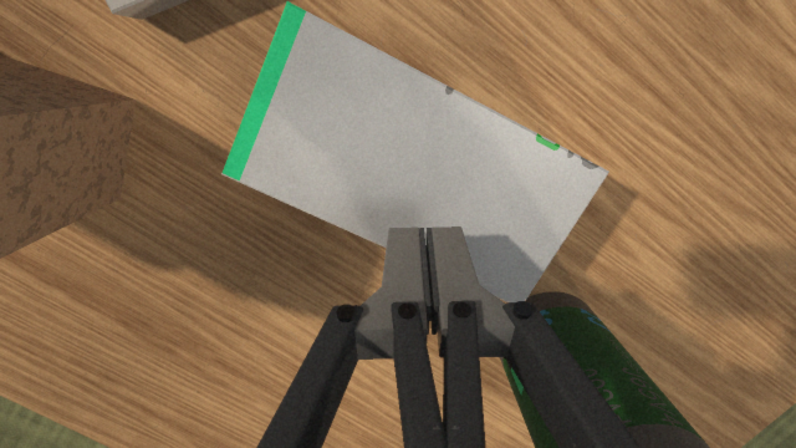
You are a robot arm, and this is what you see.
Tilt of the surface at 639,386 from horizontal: 90 deg
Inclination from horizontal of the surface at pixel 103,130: 90 deg
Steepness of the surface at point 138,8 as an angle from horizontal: 88 deg
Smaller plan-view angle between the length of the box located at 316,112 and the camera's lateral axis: 26 deg
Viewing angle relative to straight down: 19 deg
